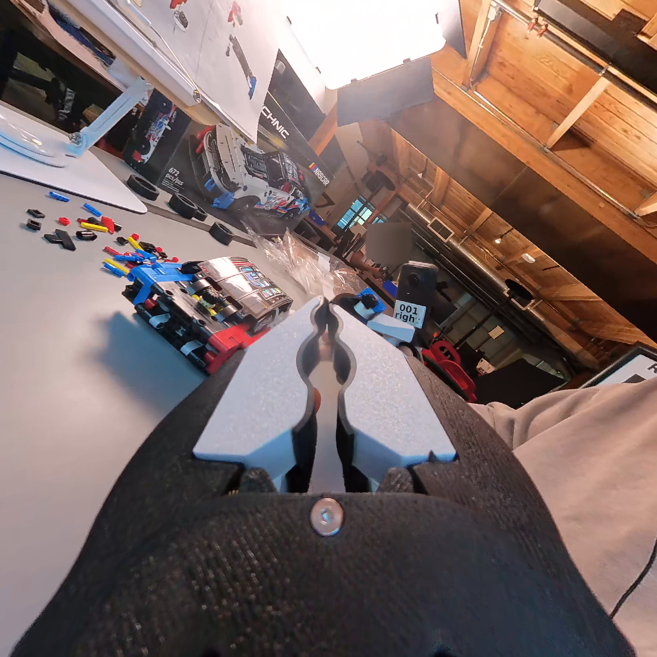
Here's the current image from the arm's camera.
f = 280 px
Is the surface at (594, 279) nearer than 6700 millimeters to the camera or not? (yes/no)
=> Yes.
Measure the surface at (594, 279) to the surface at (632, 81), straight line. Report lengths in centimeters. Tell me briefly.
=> A string stretched from the surface at (594, 279) to the surface at (632, 81) would measure 233.9 centimeters.
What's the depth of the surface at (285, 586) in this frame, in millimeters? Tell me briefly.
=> The depth of the surface at (285, 586) is 42 millimeters.
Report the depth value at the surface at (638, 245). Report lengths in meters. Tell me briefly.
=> The distance from the camera to the surface at (638, 245) is 3.041 meters.
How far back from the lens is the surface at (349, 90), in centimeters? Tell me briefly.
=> The surface at (349, 90) is at a depth of 63.1 centimeters.
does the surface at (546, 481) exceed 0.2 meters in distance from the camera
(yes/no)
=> Yes.
